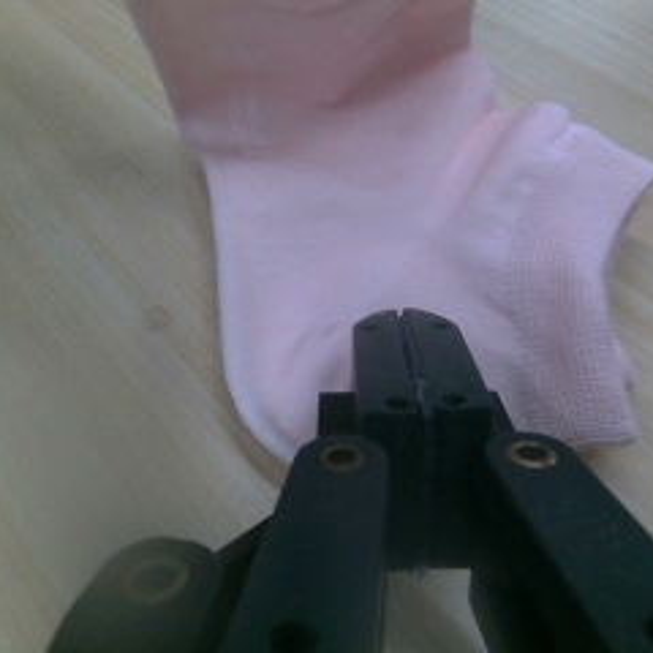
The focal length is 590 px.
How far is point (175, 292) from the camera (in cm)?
13.1
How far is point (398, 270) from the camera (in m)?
0.11
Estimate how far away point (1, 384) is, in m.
0.12
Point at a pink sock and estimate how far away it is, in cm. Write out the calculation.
Position in the image: (406, 197)
Endpoints: (216, 229), (632, 209)
Size in the image = sqrt((632 - 216)^2 + (229 - 209)^2) = 416 px
True size: about 8.2 cm
Distance = focal length * true size / size in the image = 590 * 8.2 / 416 = 11.6 cm
